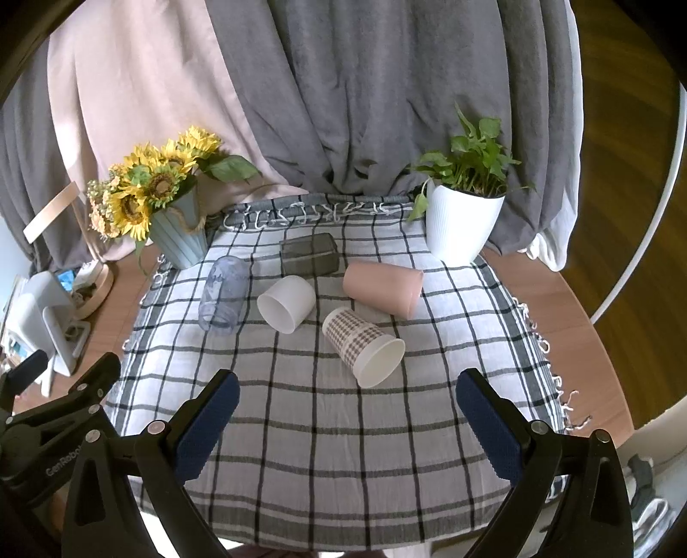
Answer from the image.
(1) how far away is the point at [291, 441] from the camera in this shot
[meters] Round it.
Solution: 0.27 meters
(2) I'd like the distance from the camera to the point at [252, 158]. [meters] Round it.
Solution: 0.50 meters
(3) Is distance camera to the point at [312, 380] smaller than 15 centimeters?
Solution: no
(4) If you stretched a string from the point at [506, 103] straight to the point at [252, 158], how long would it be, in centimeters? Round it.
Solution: 52 centimeters
